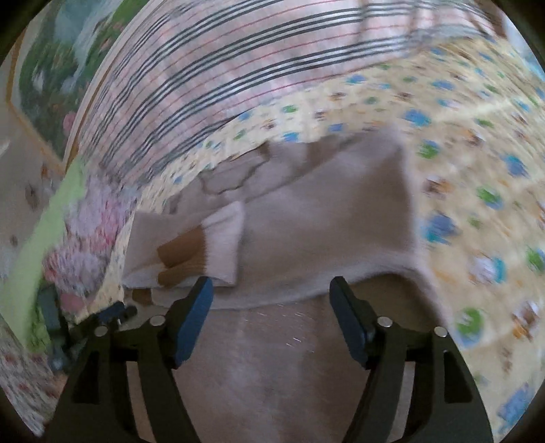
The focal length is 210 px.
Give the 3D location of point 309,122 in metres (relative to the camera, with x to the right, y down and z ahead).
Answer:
(0.063, -0.166, 0.309)

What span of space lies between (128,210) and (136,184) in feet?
0.312

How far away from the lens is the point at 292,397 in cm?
12.6

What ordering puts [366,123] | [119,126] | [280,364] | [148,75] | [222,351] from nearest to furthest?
[280,364] → [222,351] → [366,123] → [148,75] → [119,126]

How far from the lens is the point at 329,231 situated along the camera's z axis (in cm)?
18.5

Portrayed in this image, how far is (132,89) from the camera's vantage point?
0.337 metres

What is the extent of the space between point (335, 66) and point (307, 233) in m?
0.341

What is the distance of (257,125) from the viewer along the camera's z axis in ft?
1.169

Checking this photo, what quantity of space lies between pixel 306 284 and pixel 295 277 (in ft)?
0.041

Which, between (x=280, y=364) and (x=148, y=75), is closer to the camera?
(x=280, y=364)

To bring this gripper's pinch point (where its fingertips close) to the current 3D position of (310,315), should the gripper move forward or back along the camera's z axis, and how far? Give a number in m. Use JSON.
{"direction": "forward", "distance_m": 0.031}

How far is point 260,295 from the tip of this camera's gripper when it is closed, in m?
0.071

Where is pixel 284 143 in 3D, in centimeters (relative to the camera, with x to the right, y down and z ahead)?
(2.1, -12.0, 29.3)

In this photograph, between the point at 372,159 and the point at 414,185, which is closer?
the point at 414,185

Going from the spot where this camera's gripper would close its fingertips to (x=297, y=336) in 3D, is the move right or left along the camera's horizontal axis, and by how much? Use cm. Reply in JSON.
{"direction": "right", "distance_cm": 2.1}

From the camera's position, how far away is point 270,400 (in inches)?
5.18

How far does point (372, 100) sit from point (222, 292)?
0.336 metres

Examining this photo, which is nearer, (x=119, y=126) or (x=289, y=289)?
(x=289, y=289)

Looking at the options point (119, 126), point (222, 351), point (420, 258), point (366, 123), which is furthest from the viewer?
point (119, 126)

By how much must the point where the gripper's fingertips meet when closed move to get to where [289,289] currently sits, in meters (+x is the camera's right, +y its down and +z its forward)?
(0.015, 0.020, 0.049)

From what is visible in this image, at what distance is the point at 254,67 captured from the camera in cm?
33.2

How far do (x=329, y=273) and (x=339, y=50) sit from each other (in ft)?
1.294

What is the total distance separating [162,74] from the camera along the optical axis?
12.61 inches

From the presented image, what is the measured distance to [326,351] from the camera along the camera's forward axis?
0.135 meters

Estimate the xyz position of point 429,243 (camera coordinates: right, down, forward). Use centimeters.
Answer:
(12.7, 1.4, 13.2)

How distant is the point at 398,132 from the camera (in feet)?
0.614

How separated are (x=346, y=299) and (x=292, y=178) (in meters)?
0.195
